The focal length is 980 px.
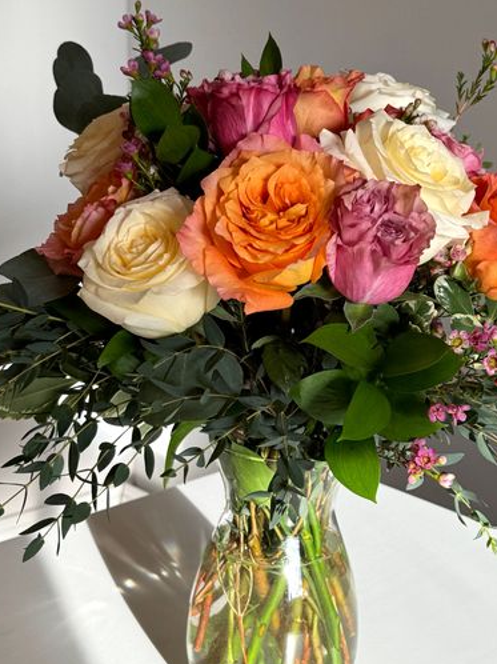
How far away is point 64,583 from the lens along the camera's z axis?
1.02 metres

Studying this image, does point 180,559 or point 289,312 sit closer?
point 289,312

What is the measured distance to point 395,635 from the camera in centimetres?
94

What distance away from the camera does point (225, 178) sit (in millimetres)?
582

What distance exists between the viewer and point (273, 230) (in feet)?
1.87

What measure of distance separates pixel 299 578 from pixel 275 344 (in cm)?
22

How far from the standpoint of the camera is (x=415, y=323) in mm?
670

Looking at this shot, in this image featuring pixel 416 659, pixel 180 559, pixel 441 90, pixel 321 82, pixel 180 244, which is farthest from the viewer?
pixel 441 90

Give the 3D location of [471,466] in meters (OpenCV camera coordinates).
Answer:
(0.45, 0.27, 1.96)

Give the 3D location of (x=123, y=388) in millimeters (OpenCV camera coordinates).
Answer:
(-85, 39, 677)

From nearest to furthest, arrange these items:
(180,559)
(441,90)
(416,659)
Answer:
1. (416,659)
2. (180,559)
3. (441,90)

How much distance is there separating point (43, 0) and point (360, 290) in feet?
6.90

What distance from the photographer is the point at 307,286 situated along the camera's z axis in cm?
61

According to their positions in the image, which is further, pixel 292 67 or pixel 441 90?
pixel 292 67

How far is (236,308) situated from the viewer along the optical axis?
2.14 feet

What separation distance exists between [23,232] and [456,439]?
1.21 metres

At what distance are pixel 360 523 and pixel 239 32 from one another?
1.56 metres

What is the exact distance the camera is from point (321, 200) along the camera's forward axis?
577 mm

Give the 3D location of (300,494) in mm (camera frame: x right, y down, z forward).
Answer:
(38, 119, 723)

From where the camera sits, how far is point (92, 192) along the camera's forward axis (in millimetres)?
679

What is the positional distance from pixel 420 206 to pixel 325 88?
5.5 inches

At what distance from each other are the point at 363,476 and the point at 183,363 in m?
0.14

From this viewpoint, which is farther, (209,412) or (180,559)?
(180,559)
